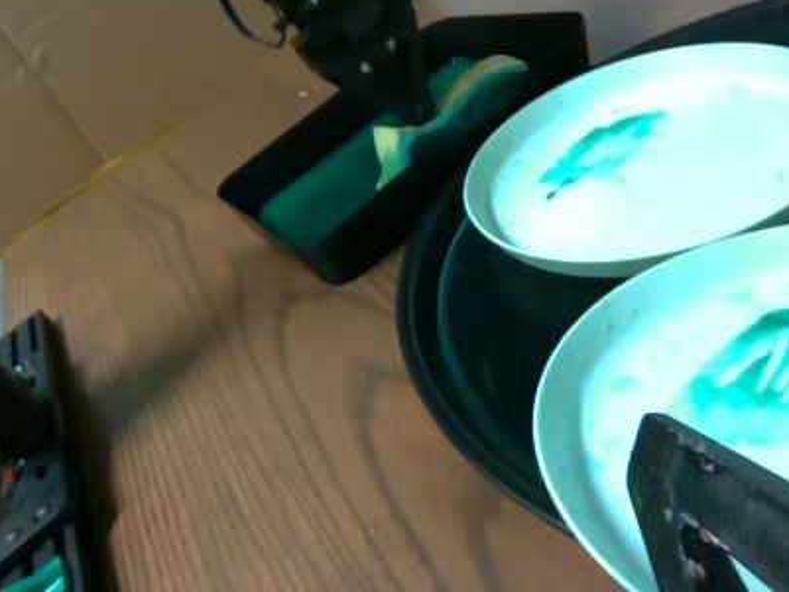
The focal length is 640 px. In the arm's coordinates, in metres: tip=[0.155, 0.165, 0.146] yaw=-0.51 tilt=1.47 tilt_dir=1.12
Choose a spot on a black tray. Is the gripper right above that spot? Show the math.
Black tray: pixel (469, 337)
Spot straight below the gripper: below the picture
Error right in the picture ≈ 0.003 m
Error up in the picture ≈ 0.179 m
Picture right, in the arm's axes = (cos(yaw), sin(yaw)) = (cos(-0.51), sin(-0.51)) = (0.873, -0.488)
Picture up, in the arm's axes = (-sin(yaw), cos(yaw)) = (0.488, 0.873)
Move = error right × picture right + error up × picture up = 0.003 × (0.873, -0.488) + 0.179 × (0.488, 0.873) = (0.090, 0.155) m
New position = tip + move = (0.155, 0.165) + (0.090, 0.155) = (0.245, 0.320) m
Distance to move = √(0.090² + 0.155²) = 0.179 m
Lined up (within 0.02 m)? 0.179 ≥ 0.02, so no
